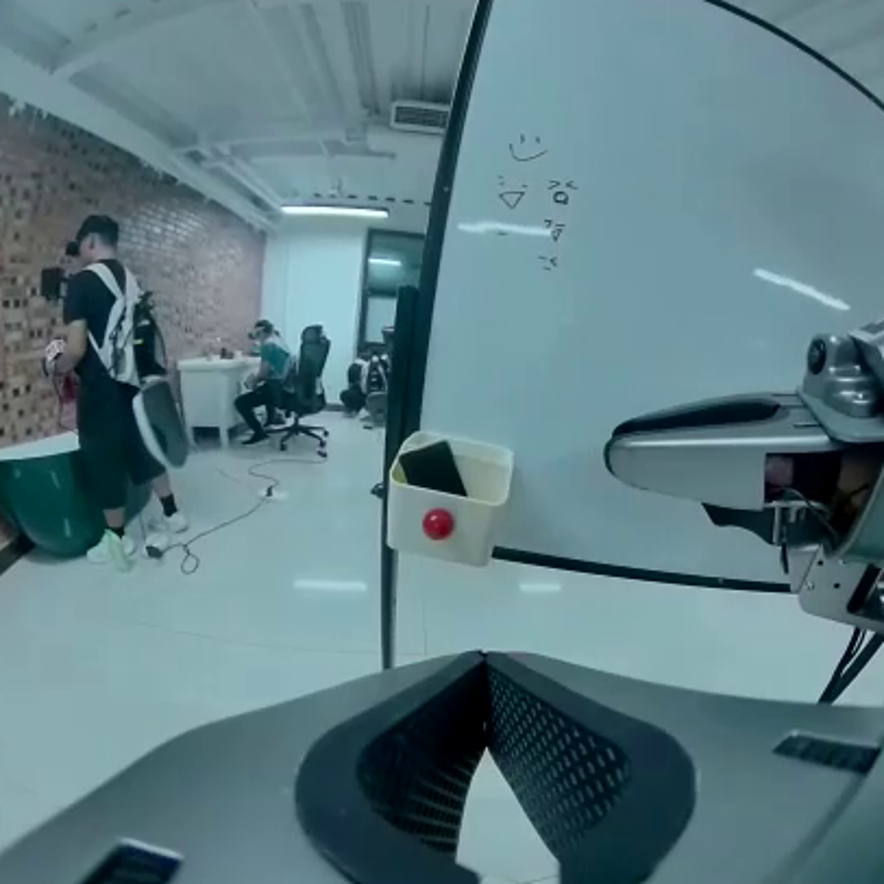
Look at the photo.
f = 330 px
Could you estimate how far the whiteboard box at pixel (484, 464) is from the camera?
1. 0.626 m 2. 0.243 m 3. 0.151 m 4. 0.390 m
4
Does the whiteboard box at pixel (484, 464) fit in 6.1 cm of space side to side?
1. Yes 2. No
2
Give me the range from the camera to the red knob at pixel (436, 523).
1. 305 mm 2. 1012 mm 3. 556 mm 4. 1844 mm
1
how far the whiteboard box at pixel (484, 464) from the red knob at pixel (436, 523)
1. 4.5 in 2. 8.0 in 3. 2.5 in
1
